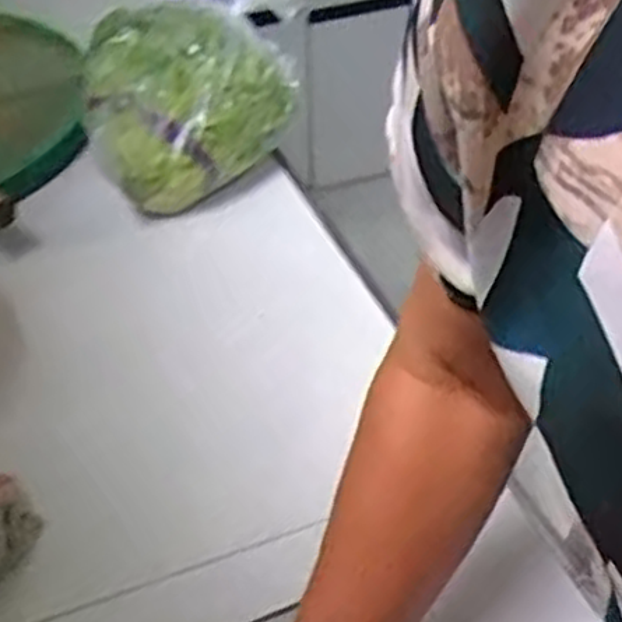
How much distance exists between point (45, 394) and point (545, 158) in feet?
1.553

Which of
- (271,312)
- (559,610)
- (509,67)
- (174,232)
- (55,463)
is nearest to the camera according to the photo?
(509,67)

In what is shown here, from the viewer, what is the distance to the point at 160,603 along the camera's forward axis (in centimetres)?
56.9

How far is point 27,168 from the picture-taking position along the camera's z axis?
2.901ft

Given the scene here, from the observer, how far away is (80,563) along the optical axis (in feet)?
1.913

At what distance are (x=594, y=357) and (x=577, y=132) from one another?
0.072m

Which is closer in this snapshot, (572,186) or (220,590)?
(572,186)

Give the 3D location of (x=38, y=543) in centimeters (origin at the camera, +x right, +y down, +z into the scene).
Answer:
(-17.0, 14.5, 58.8)

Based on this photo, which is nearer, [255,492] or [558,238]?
[558,238]

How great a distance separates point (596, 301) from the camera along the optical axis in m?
0.275

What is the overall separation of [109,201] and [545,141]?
2.292 feet

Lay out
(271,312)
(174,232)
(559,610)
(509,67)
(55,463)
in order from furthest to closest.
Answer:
(174,232) → (271,312) → (55,463) → (559,610) → (509,67)

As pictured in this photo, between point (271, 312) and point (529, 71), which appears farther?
point (271, 312)

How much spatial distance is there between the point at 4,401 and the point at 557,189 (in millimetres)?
480

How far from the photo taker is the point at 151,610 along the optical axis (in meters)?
0.565

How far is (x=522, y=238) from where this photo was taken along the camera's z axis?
29.6cm

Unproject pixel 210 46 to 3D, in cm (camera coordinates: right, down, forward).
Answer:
(-9.0, -23.6, 84.1)

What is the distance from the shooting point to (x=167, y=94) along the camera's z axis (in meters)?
0.810

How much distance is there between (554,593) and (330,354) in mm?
258

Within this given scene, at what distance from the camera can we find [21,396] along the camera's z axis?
0.653 m

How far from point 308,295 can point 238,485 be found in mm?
191

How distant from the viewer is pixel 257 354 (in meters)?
0.729

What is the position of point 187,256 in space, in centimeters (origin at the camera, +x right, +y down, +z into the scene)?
(-10.5, -4.7, 80.4)
